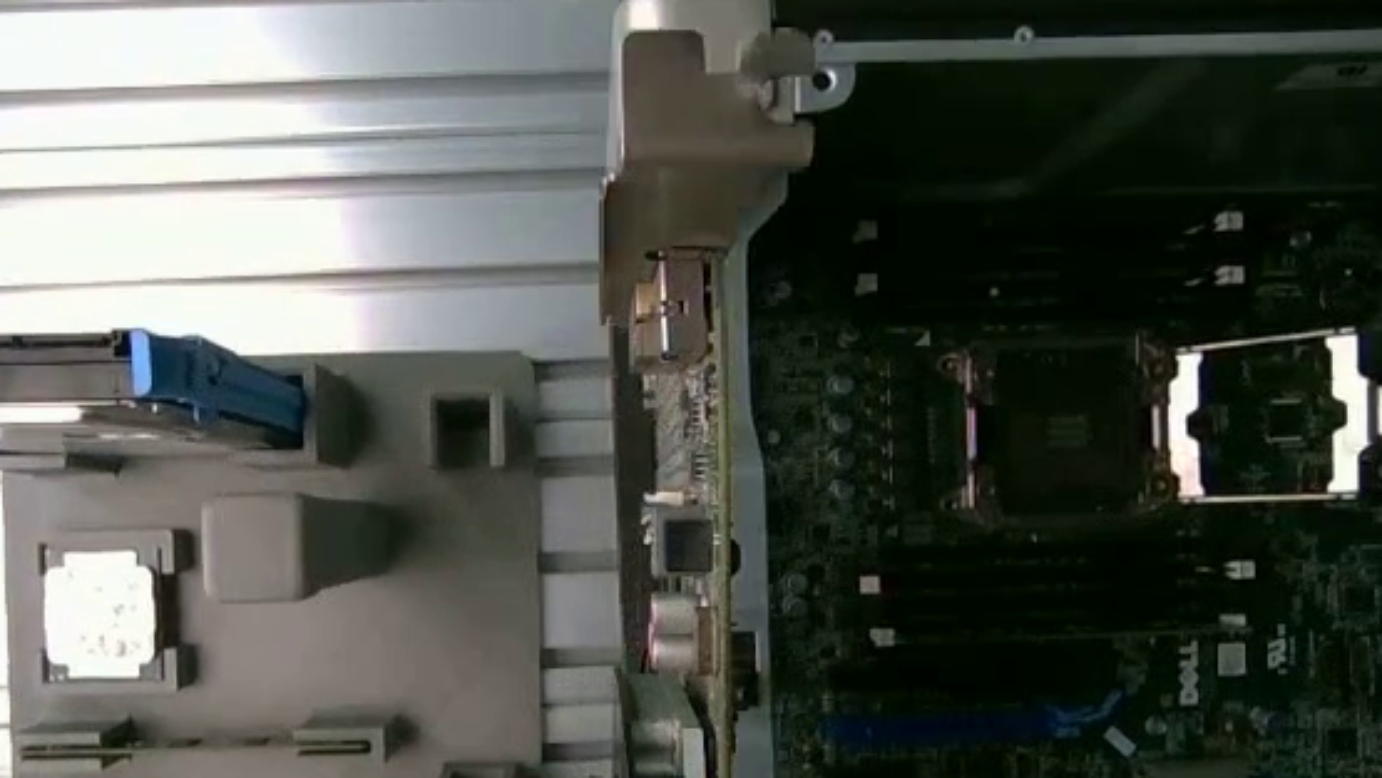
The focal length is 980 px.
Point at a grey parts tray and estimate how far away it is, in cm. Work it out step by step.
Location: (279, 649)
Edge pixels: (11, 621), (537, 604)
Apparent size = sqrt((537 - 11)**2 + (621 - 604)**2) = 526 px
Real size ~ 21.4 cm
Depth = focal length * real size / apparent size = 980 * 21.4 / 526 = 39.9 cm
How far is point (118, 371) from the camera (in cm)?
25.0
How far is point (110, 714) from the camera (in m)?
0.397
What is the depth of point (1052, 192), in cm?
38.3
